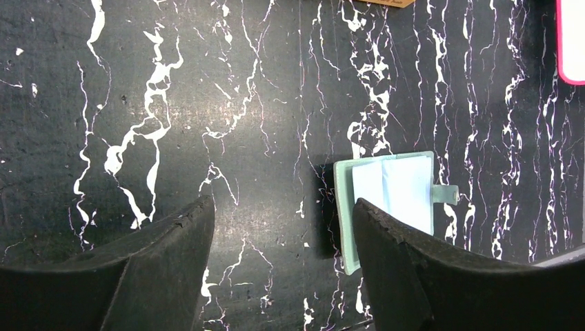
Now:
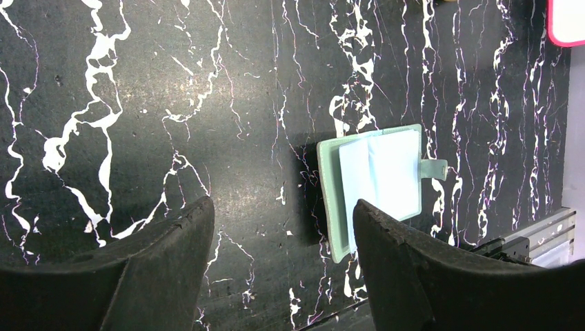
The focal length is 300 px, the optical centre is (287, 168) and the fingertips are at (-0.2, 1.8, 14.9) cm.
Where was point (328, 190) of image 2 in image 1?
[342, 206]
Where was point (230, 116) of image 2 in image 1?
[260, 135]
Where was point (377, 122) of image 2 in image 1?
[391, 147]
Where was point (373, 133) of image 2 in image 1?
[387, 157]
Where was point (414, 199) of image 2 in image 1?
[427, 223]
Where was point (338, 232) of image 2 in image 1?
[350, 247]
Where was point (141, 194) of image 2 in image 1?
[179, 199]
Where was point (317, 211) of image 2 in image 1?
[332, 226]
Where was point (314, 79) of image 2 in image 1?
[334, 106]
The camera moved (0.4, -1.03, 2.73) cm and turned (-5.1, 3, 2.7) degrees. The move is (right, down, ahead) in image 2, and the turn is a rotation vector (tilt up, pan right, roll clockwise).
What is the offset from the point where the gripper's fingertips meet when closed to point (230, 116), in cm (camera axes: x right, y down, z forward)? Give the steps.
In image 1: (260, 135)
Lens distortion: small
Corrected for the turn = (260, 135) rotated by (5.1, -3, -2.7) degrees = (241, 109)
Shift in x = 241 - 230 = 11 px
Pixels from centre = 241 - 287 = -46 px
Depth = (focal length * move right - pixels from centre * move ahead) / shift = (300 * 0.4 - (-46) * 2.73) / 11 = (120 - (-125.58)) / 11 = 245.58 / 11 = 22.3 cm
Right of the camera = (x - centre x) * depth / focal length = (230 - 287) * 22.3 / 300 = -4.2 cm
Down from the camera = (y - centre y) * depth / focal length = (116 - 168) * 22.3 / 300 = -3.9 cm
From the fingertips = (right, down, depth) - fingertips = (-4.2, -3.9, 22.3) - (-0.2, 1.8, 14.9) = (-4.0, -5.7, 7.4) cm
If I closed now, would that point be between the fingertips? no
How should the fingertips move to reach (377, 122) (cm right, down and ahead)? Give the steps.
In image 1: (391, 147)
Lens distortion: small
Corrected for the turn = (391, 147) rotated by (5.1, -3, -2.7) degrees = (373, 116)
Shift in y = 116 - 122 = -6 px, too small to triangulate
Depth by eye ~ 30.5 cm
Right of the camera ~ 9.3 cm
Down from the camera ~ -4.7 cm
From the fingertips = (right, down, depth) - fingertips = (9.3, -4.7, 30.5) - (-0.2, 1.8, 14.9) = (9.5, -6.5, 15.6) cm
If I closed now, would that point be between the fingertips? no
